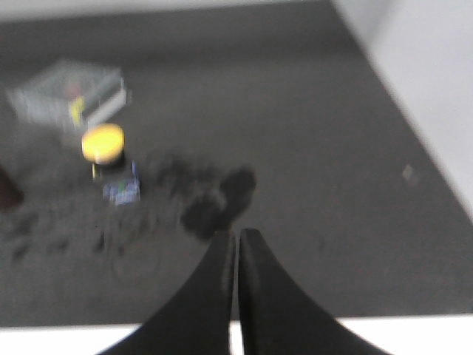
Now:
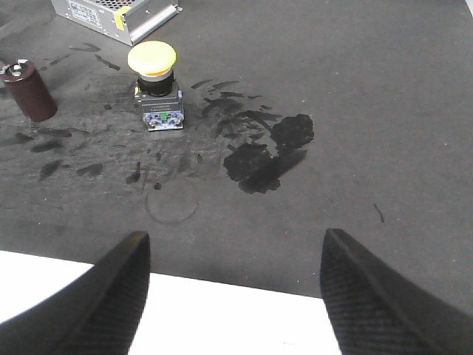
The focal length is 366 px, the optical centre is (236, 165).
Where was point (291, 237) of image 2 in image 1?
hidden
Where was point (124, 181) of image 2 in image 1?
[90, 251]
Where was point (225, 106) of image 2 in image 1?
[177, 172]
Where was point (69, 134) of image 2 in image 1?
[36, 218]
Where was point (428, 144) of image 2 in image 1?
[352, 176]
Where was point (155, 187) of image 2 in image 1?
[119, 252]
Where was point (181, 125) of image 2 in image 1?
[138, 195]
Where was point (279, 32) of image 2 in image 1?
[218, 102]
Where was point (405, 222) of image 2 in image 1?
[341, 245]
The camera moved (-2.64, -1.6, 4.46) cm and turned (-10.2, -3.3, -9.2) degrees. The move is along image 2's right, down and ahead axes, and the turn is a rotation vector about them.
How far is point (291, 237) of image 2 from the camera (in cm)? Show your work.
Same point in image 1: hidden, so can't triangulate
Estimated depth ≈ 28.2 cm
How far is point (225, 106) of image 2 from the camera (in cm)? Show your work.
Same point in image 1: (177, 172)
Lens distortion: small
Corrected for the turn = (177, 172) rotated by (10.2, 3.3, 9.2) degrees = (203, 99)
Shift in x = 203 − 225 = -22 px
Pixels from centre = 203 − 236 = -33 px
Depth = (focal length × move right − pixels from centre × move ahead) / shift = (366 × (-2.64) − (-33) × 4.46) / (-22) = (-966.24 − (-147.18)) / (-22) = -819.06 / (-22) = 37.2 cm
